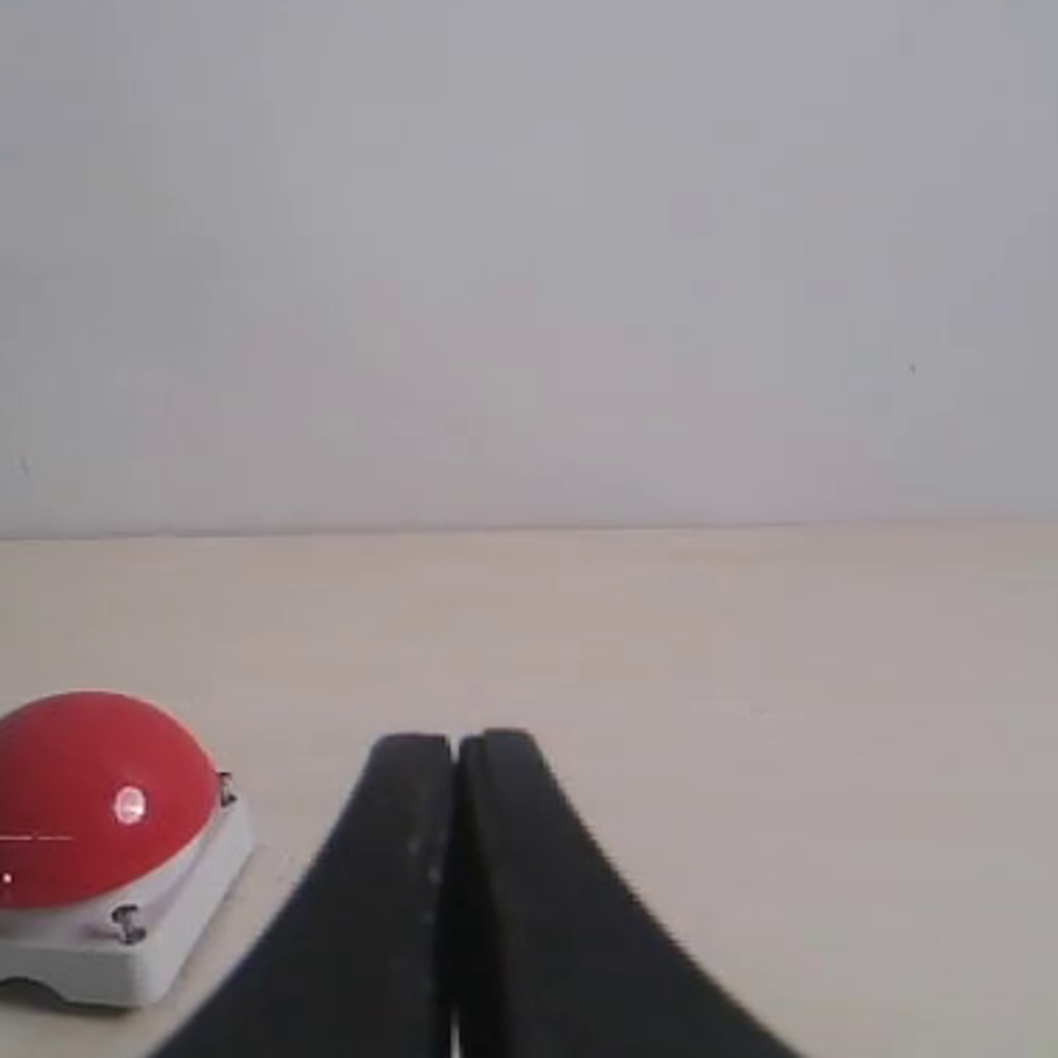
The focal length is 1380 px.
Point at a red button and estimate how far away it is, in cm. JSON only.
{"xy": [82, 790], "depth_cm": 41.8}
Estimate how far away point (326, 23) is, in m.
0.648
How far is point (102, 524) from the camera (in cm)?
76.9
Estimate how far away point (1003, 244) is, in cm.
66.6
